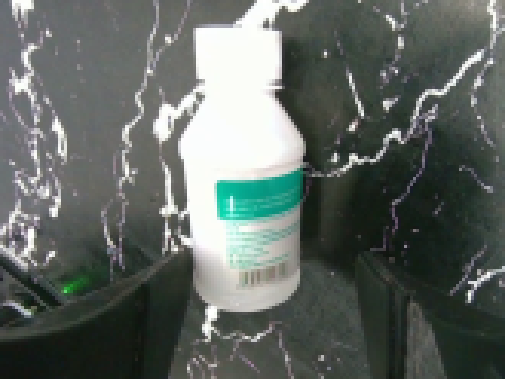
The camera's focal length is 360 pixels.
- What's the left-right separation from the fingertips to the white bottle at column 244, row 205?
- Left by 0.008 m
